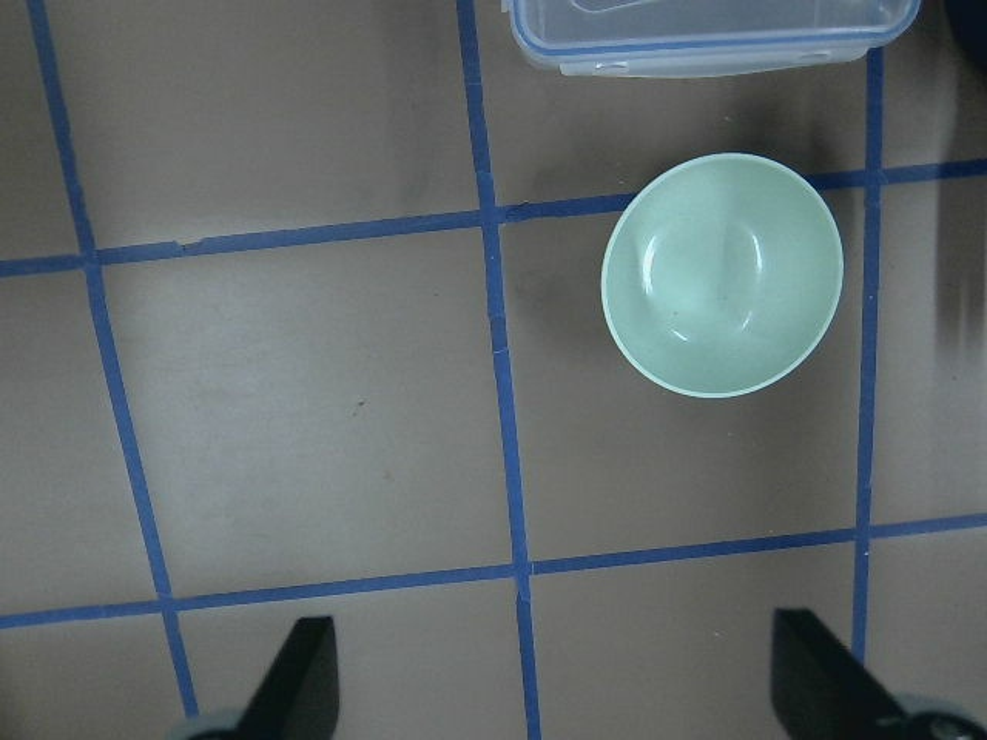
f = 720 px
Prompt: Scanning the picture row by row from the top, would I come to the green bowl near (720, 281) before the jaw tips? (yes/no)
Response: yes

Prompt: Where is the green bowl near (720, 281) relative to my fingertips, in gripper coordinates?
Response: right 12.7 centimeters; up 8.1 centimeters; forward 29.9 centimeters

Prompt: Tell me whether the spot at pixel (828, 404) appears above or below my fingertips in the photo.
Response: above

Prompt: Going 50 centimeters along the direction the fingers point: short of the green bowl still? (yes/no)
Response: no

